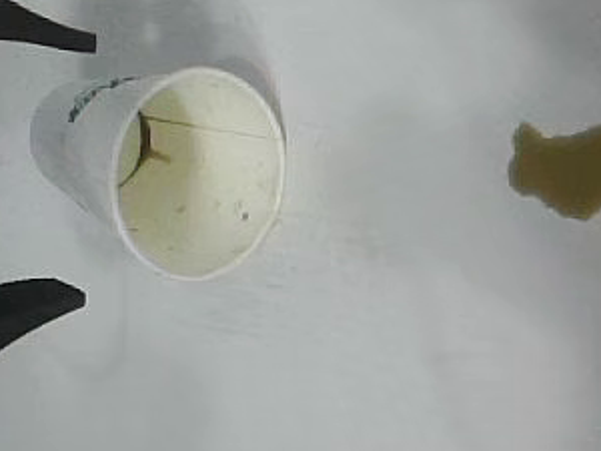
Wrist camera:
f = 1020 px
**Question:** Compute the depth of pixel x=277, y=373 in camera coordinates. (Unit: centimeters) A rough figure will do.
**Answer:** Roughly 45 centimeters from the viewpoint.

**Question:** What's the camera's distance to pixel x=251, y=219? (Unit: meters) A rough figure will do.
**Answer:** Looks like 0.46 meters.

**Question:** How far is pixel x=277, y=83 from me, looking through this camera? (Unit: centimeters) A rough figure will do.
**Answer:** 45 centimeters, roughly.

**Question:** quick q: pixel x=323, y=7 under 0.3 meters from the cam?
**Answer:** No.

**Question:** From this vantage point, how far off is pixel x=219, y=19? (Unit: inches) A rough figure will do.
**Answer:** It's about 19 inches away.

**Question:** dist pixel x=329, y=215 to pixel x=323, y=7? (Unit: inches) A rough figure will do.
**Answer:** Close to 3 inches.

